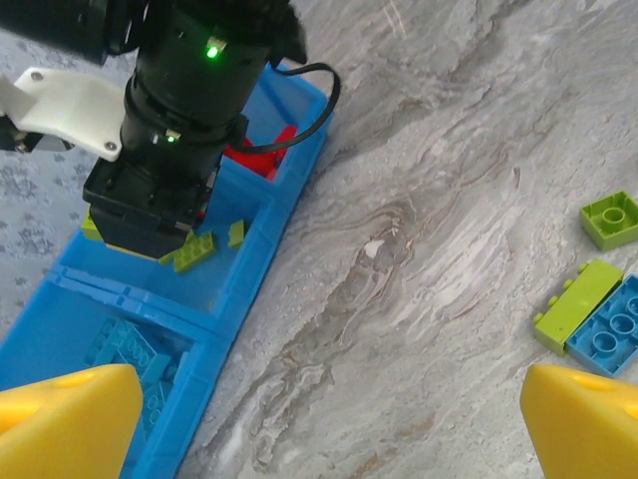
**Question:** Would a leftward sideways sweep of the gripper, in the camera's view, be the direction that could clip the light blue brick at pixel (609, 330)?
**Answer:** No.

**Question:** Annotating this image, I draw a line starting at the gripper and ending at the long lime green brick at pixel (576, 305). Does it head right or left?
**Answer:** Right.

